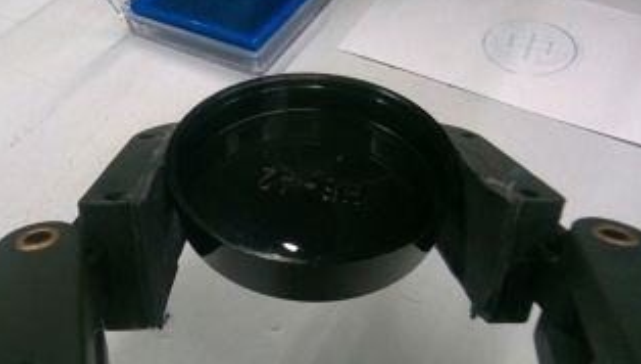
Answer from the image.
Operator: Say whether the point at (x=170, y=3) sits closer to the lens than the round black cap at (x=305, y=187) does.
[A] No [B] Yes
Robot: A
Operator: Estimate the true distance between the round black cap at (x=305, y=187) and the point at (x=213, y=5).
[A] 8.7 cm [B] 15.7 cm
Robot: B
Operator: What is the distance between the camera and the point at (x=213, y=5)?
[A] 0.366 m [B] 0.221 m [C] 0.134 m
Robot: B
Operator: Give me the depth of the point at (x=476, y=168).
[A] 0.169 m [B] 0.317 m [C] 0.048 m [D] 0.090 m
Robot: D
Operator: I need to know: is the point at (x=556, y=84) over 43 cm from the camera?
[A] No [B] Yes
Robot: A
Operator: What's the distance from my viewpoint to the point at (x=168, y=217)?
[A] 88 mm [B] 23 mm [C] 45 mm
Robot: A
